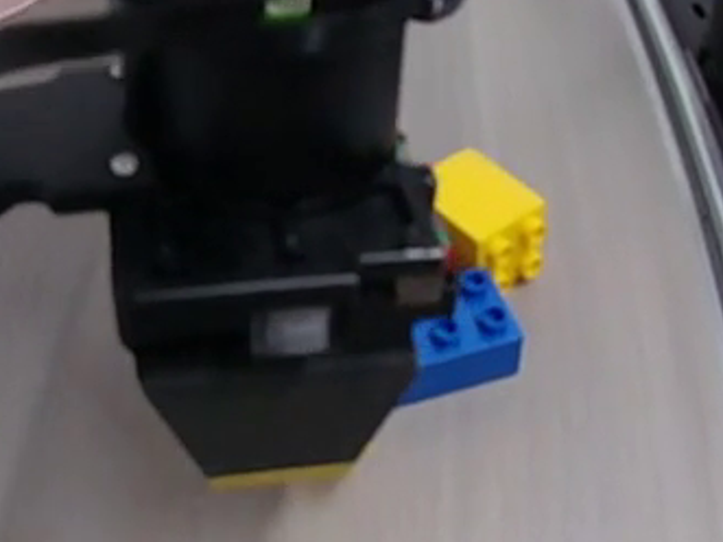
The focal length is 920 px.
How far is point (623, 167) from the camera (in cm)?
34.1
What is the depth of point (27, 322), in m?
0.333
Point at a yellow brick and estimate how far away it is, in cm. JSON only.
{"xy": [496, 219], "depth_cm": 28.6}
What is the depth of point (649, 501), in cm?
25.4
